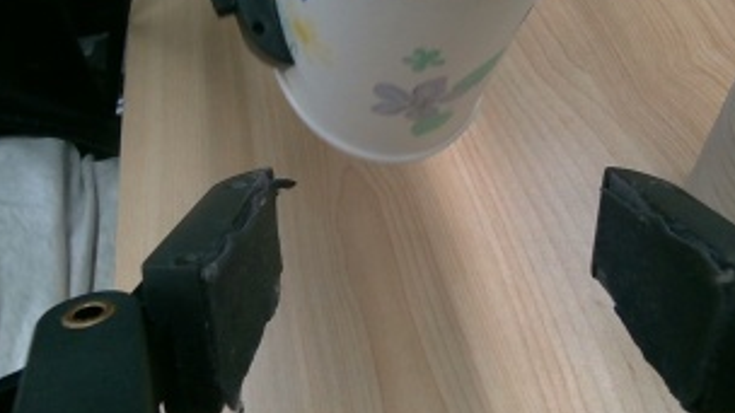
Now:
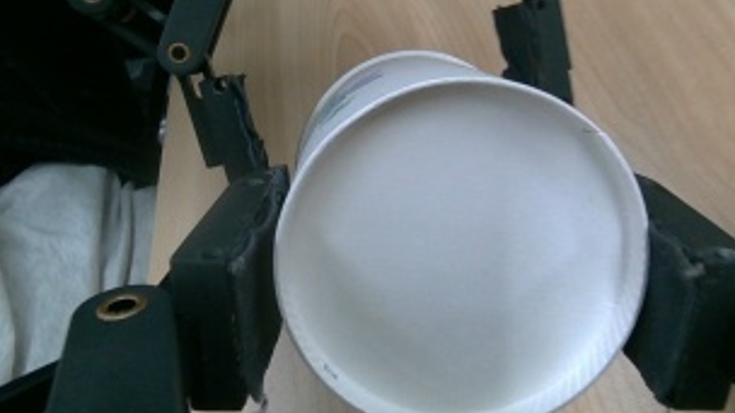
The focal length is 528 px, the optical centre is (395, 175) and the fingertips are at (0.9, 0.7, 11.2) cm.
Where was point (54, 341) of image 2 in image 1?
[25, 309]
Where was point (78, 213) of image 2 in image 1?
[38, 183]
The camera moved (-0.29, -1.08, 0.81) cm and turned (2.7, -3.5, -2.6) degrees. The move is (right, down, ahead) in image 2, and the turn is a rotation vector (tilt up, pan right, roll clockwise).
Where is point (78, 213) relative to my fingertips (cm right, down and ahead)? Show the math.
Same point in image 1: (38, 183)
Lens distortion: small
With the camera's turn undone = (38, 183) rotated by (-2.7, 3.5, 2.6) degrees = (82, 192)
Shift in y = 192 - 213 = -21 px
Pixels from centre = 192 - 175 = 17 px
Depth = (focal length * move down - pixels from centre * move ahead) / shift = (528 * (-1.08) - 17 * 0.81) / (-21) = (-570.24 - 13.77) / (-21) = -584.01 / (-21) = 27.8 cm
Right of the camera ≈ -16.9 cm
Down from the camera ≈ 2.0 cm
Offset = (right, down, depth) - fingertips = (-16.9, 2.0, 27.8) - (0.9, 0.7, 11.2) = (-17.8, 1.3, 16.6) cm
Is that point where the fingertips would close? no
